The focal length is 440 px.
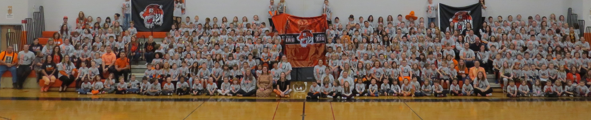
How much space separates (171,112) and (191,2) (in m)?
9.67

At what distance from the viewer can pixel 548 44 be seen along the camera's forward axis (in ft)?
46.7

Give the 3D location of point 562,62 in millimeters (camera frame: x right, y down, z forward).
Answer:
(8000, 76, 12942)

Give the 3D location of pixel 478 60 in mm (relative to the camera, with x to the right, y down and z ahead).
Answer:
(5613, 15, 13277)

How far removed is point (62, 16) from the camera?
17.2 meters

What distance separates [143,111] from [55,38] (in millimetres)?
7347

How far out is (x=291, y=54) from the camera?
14.2 metres

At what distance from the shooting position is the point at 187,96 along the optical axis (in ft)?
36.5

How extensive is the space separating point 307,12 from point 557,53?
880cm

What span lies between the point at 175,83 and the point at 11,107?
13.2ft

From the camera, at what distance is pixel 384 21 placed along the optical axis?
17.2 meters

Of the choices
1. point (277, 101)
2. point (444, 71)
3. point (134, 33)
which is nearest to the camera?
point (277, 101)

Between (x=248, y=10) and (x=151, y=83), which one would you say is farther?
(x=248, y=10)

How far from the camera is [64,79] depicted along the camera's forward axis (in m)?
12.3

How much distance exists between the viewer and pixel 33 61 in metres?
13.0

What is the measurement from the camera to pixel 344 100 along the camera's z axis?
10585 millimetres

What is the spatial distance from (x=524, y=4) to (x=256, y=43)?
10.8 meters

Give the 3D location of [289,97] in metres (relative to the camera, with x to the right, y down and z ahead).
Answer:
(-0.15, 0.95, 11.06)

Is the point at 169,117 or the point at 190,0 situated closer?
the point at 169,117

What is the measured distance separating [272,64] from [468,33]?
6846mm

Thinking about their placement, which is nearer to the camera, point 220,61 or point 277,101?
point 277,101

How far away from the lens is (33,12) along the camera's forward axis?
16.4m

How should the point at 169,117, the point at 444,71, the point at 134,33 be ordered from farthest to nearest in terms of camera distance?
the point at 134,33, the point at 444,71, the point at 169,117
